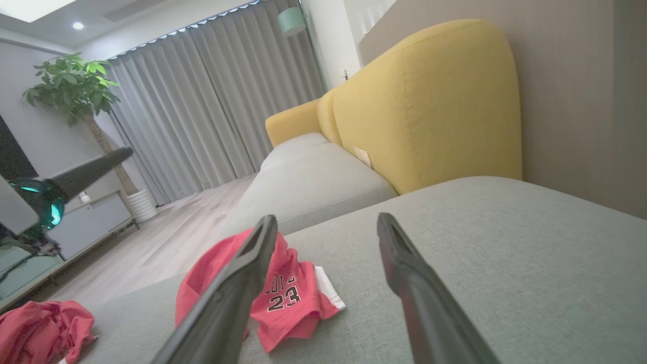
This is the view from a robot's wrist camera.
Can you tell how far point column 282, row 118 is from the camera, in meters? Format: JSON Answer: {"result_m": 2.80}
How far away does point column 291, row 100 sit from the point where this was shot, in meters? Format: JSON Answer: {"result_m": 3.57}
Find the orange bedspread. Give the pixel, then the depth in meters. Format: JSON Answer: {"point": null, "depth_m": null}
